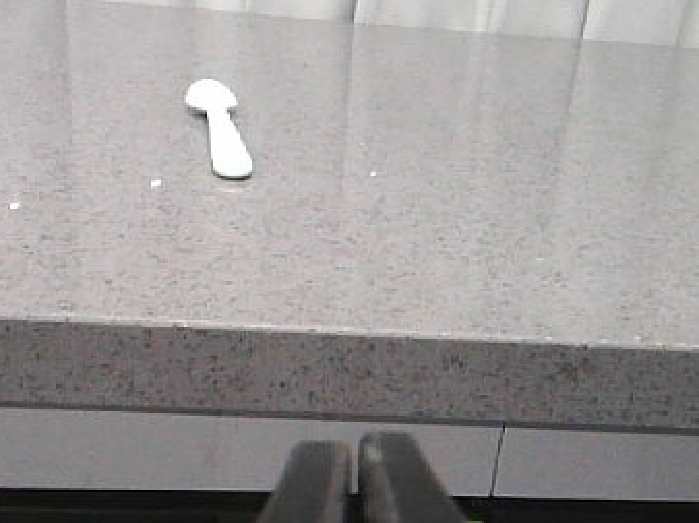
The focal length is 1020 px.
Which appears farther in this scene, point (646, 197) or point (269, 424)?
point (646, 197)

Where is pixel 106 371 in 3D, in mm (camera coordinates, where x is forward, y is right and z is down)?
(410, -97, 44)

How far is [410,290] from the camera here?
0.45m

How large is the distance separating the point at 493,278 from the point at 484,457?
0.08 meters

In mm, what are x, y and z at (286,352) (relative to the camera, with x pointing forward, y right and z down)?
(412, -25, 37)

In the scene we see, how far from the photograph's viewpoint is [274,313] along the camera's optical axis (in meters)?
0.42

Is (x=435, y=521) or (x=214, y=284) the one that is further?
(x=214, y=284)

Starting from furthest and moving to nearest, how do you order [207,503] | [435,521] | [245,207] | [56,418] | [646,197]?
[646,197]
[245,207]
[207,503]
[56,418]
[435,521]

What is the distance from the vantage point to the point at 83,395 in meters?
0.41

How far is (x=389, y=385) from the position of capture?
42.2 centimetres

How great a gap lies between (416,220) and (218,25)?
458 millimetres

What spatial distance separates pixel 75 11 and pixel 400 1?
30.6 centimetres

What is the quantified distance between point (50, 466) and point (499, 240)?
0.777 feet

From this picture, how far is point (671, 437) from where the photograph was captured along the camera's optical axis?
1.504 feet

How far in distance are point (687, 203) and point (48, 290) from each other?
364mm

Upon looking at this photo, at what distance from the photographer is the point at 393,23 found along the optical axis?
39.38 inches

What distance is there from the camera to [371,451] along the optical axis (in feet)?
0.38

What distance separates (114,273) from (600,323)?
0.683 feet

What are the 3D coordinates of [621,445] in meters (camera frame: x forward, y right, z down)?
(0.458, 0.120, 0.082)

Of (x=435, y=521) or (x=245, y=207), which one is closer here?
(x=435, y=521)

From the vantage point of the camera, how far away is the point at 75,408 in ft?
1.39

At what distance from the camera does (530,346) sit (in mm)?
420

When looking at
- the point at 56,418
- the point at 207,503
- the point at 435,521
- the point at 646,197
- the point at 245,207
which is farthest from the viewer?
the point at 646,197
